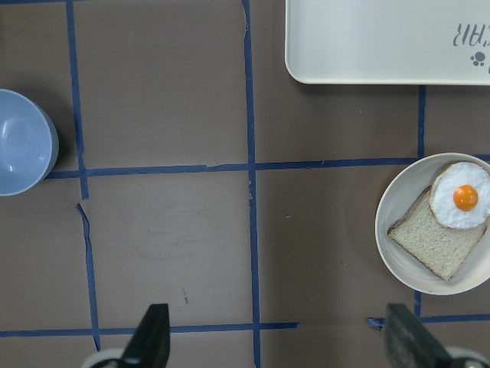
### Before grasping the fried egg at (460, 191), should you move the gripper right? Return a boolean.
true

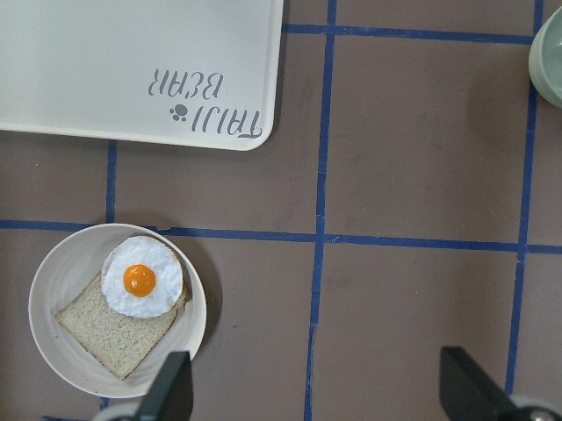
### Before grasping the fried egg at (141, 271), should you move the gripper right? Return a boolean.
false

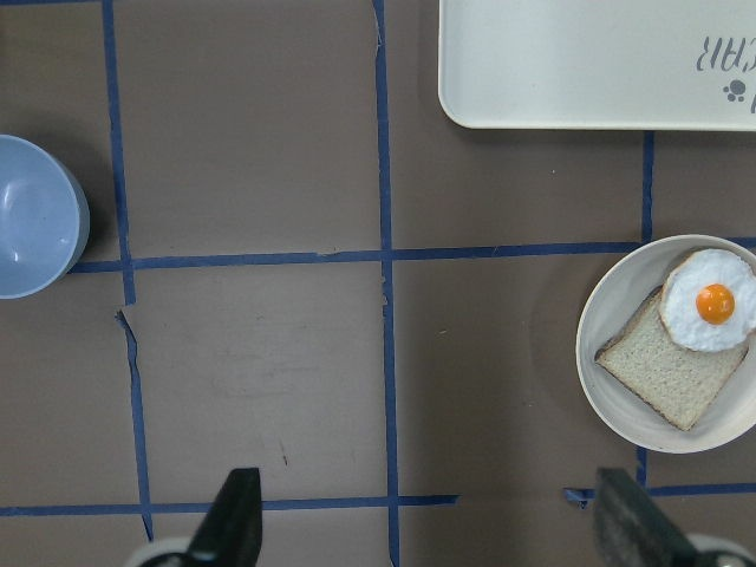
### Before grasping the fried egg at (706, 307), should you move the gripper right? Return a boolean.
true

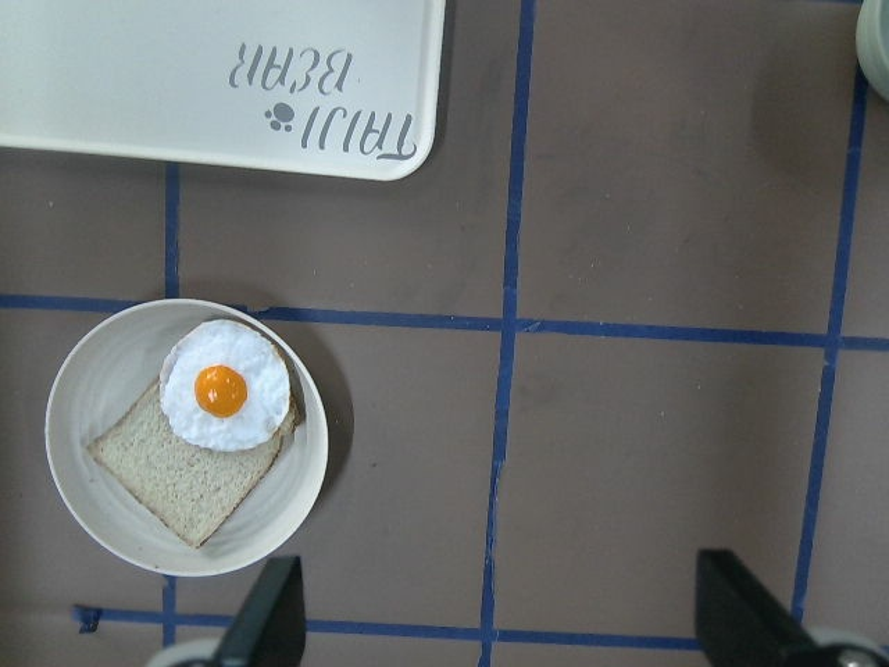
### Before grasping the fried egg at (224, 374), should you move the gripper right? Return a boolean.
false

